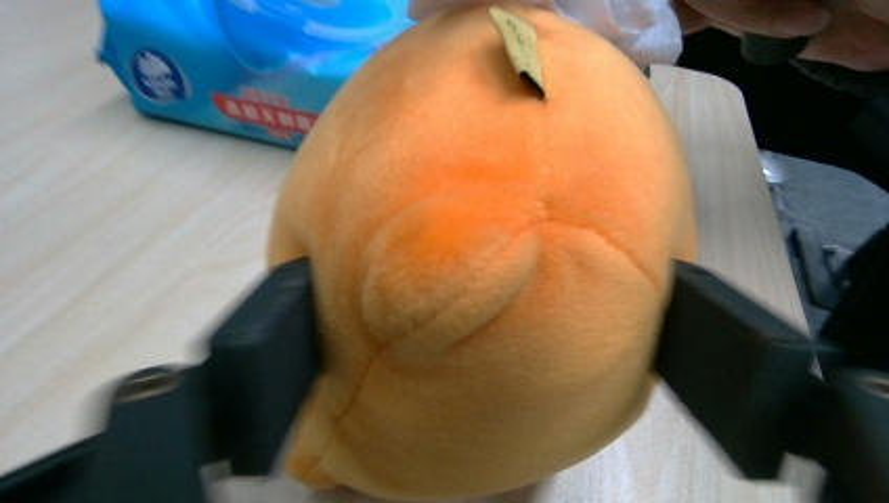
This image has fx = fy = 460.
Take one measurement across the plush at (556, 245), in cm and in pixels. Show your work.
Actual size ≈ 7.4 cm
Edges: (313, 265), (694, 234)
Size in pixels = √((694 − 313)² + (265 − 234)²) = 382 px
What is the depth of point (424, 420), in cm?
7.7
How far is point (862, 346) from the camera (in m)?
0.365
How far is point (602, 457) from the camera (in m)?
0.151
